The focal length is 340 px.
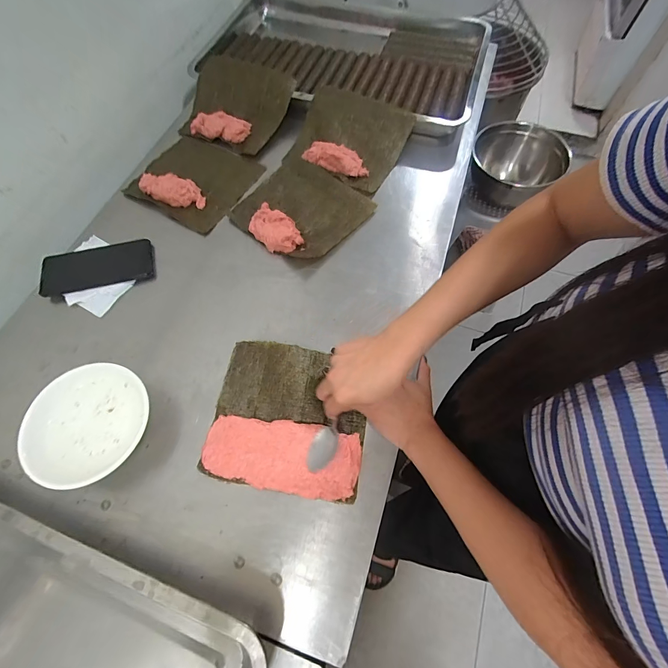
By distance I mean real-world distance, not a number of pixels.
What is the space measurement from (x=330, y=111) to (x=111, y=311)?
1.728 ft

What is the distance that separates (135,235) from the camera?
585 millimetres

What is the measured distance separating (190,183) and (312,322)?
0.349 m

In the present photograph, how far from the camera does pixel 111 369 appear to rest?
437 millimetres

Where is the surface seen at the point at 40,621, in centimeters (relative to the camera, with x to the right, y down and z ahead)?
(-31.1, 30.4, 36.1)

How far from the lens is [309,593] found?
1.204 ft

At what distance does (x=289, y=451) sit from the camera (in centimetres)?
42.6

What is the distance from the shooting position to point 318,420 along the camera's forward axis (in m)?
0.445

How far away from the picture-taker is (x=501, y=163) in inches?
41.92

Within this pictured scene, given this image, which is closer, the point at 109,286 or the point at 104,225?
the point at 109,286

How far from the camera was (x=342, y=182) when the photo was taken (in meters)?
0.619

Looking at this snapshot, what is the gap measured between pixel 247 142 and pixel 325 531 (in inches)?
26.90

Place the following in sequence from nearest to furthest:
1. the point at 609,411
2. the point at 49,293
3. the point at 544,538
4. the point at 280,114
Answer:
the point at 609,411
the point at 544,538
the point at 49,293
the point at 280,114

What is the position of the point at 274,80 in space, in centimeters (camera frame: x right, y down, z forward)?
(-12.0, -51.2, 68.9)

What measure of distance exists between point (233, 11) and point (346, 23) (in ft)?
0.973

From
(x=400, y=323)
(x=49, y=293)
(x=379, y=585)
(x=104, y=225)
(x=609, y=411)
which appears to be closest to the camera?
(x=609, y=411)

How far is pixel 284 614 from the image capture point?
1.179ft

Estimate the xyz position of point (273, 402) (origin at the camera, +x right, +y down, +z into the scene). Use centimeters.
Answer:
(-8.1, 9.2, 45.9)

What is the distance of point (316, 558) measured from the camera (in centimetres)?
38.1

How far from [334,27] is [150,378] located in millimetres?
943

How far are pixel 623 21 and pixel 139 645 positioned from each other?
92.49 inches

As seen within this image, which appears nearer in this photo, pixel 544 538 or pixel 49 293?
pixel 544 538

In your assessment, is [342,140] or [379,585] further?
[379,585]
